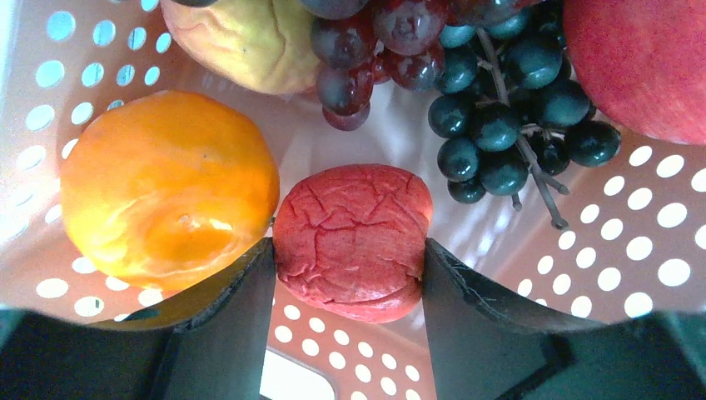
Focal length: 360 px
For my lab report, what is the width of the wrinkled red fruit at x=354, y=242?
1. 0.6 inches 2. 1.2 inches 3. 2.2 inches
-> 3. 2.2 inches
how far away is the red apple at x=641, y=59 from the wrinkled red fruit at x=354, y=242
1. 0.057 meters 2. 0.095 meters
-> 2. 0.095 meters
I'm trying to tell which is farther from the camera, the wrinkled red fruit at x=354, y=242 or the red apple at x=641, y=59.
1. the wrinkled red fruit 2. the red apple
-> 1. the wrinkled red fruit
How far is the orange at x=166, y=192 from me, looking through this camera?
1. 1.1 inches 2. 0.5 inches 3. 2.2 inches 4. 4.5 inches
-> 4. 4.5 inches
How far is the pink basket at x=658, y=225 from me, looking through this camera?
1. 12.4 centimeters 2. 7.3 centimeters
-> 1. 12.4 centimeters
